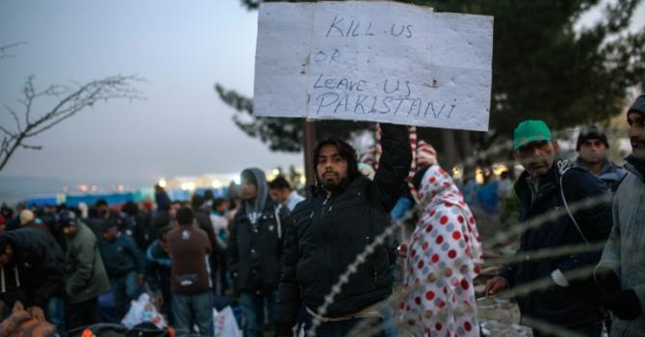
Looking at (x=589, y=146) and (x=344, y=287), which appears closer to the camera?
(x=344, y=287)

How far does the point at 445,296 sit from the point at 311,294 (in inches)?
49.8

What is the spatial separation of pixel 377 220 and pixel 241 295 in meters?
2.85

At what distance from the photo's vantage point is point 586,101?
18.4 m

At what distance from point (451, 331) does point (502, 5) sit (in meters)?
11.8

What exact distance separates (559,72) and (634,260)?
50.4 feet

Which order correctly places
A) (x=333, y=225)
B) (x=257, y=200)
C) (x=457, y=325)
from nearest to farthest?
(x=333, y=225) → (x=457, y=325) → (x=257, y=200)

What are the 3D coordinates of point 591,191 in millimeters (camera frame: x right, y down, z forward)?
(1323, 111, 2867)

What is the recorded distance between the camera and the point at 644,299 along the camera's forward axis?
6.84ft

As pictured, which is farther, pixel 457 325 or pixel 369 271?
pixel 457 325

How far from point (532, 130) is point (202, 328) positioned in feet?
14.0

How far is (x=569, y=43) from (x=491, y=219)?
5.31 m

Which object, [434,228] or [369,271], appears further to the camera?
[434,228]

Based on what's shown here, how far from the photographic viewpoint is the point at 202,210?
28.7 feet

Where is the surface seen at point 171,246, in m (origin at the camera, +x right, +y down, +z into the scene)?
(-1.61, 0.84, 6.24)

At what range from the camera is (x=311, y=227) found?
3023 millimetres

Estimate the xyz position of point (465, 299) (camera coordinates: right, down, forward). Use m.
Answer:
(0.95, 0.88, 3.89)

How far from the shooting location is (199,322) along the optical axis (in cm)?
612

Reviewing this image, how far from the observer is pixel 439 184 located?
160 inches

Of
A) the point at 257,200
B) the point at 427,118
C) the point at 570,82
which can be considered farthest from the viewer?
the point at 570,82

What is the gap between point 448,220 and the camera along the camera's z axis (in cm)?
401

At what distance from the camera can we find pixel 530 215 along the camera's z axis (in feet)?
10.1

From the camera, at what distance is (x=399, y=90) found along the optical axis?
2428mm
